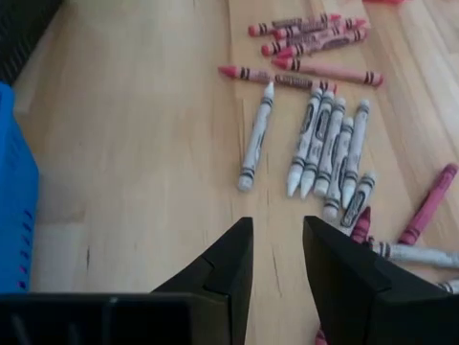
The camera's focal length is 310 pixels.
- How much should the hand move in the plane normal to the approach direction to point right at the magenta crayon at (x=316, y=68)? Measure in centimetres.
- 4.1 cm to the right; 4.8 cm up
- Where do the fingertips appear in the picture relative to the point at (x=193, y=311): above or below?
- above
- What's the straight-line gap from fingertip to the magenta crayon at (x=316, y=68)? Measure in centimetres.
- roughly 18.1 cm
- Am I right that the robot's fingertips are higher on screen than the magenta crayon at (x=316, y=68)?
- no
